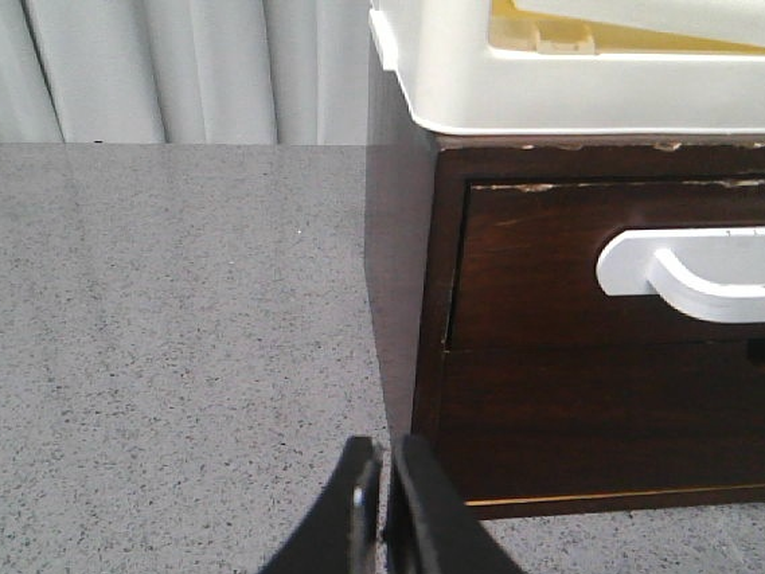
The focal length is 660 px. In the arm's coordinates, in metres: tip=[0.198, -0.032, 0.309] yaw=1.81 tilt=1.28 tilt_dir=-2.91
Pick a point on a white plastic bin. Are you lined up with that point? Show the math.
White plastic bin: at (564, 81)
Going straight down, the gripper lands: below the picture
Offset right in the picture: about 0.061 m
Offset up in the picture: about 0.156 m
Picture right, in the arm's axes = (cos(yaw), sin(yaw)) = (cos(1.81), sin(1.81)) = (-0.237, 0.972)
Picture up, in the arm's axes = (-sin(yaw), cos(yaw)) = (-0.972, -0.237)
Move = offset right * picture right + offset up * picture up = 0.061 * (-0.237, 0.972) + 0.156 * (-0.972, -0.237) = (-0.166, 0.022) m
Target = tip + move = (0.198, -0.032) + (-0.166, 0.022) = (0.032, -0.010) m
Length of the move = sqrt((-0.166)^2 + 0.022^2) = 0.167 m
Lined up (within 0.02 m)? 0.167 >= 0.02, so no
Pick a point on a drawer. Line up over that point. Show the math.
Drawer: at (549, 262)
Going straight down, the gripper lands: below the picture
Offset right in the picture: about 0.067 m
Offset up in the picture: about 0.145 m
Picture right, in the arm's axes = (cos(yaw), sin(yaw)) = (cos(1.81), sin(1.81)) = (-0.237, 0.972)
Picture up, in the arm's axes = (-sin(yaw), cos(yaw)) = (-0.972, -0.237)
Move = offset right * picture right + offset up * picture up = 0.067 * (-0.237, 0.972) + 0.145 * (-0.972, -0.237) = (-0.157, 0.031) m
Target = tip + move = (0.198, -0.032) + (-0.157, 0.031) = (0.041, -0.001) m
Length of the move = sqrt((-0.157)^2 + 0.031^2) = 0.160 m
Lined up to begin with (within 0.02 m)? 0.160 >= 0.02, so no
